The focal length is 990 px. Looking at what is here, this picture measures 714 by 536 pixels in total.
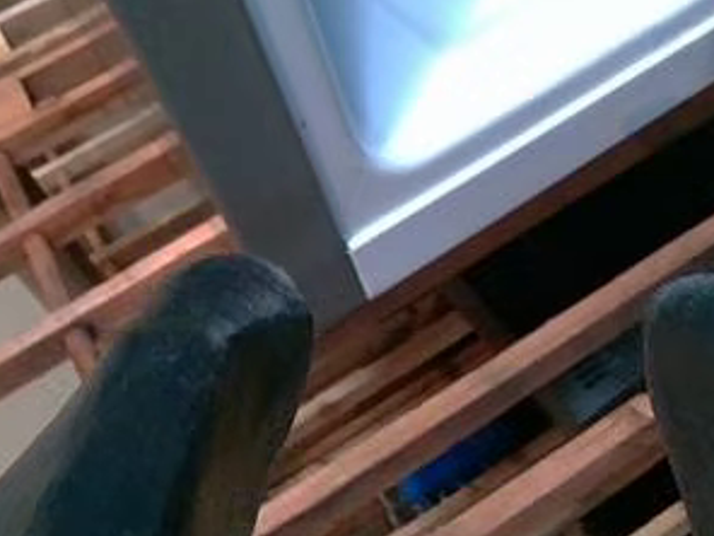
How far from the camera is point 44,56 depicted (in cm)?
35.7

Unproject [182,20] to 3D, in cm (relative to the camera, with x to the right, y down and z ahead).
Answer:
(-3.2, -4.5, 17.7)

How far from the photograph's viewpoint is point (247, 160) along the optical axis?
20.5 cm

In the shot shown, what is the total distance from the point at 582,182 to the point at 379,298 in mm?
65

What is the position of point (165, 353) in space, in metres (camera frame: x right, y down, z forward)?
(-0.014, 0.006, 0.075)

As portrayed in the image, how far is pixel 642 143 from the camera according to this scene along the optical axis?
0.888ft

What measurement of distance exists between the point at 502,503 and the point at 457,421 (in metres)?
0.02

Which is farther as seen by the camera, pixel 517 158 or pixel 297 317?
pixel 517 158

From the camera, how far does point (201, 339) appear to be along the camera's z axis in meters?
0.08

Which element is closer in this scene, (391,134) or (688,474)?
(688,474)

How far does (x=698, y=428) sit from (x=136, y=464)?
55 millimetres

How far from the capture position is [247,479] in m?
0.09

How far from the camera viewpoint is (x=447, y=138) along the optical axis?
0.25 m

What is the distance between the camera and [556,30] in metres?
0.27

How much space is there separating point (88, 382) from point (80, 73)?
30.4cm

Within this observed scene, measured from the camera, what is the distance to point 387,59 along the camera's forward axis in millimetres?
272

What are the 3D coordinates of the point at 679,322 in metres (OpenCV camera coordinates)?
(0.032, 0.005, 0.096)

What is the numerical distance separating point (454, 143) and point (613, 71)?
5.0 cm

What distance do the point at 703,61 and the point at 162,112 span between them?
155mm

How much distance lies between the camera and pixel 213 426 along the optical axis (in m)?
0.07
